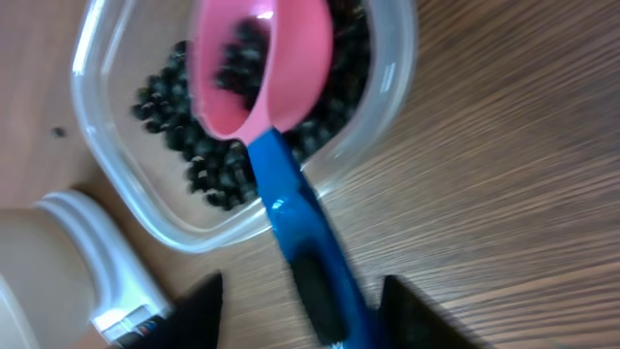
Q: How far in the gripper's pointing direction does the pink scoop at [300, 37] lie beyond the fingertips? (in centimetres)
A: Approx. 5.2 cm.
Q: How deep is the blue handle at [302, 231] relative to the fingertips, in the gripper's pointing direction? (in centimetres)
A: Approx. 0.6 cm.
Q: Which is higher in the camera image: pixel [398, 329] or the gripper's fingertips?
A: The gripper's fingertips.
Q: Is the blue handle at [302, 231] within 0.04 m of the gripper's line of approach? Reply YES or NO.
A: YES.
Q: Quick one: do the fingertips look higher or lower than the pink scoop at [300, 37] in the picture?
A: Lower.
